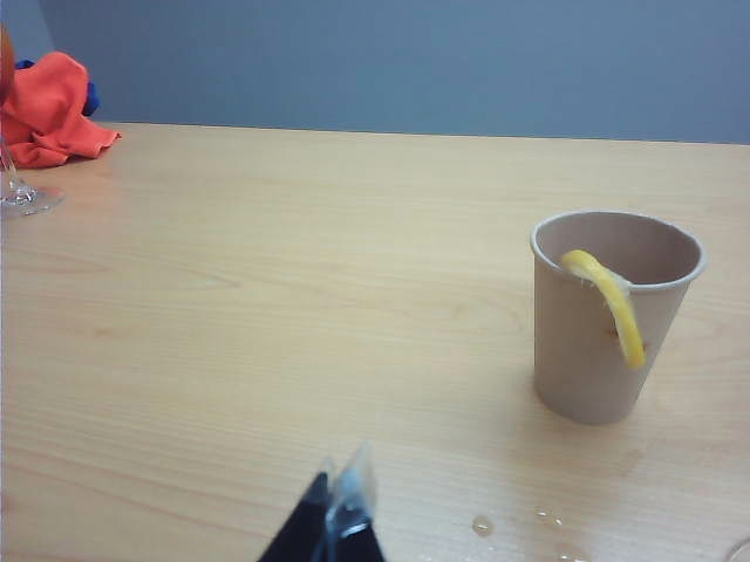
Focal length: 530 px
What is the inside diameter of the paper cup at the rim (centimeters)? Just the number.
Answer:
7.1
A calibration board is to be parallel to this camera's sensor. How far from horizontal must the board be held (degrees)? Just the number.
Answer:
57
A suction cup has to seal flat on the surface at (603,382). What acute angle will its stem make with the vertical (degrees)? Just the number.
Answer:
81
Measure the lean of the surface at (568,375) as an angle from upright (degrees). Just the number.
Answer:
9
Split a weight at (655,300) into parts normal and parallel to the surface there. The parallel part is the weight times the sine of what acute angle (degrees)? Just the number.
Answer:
88
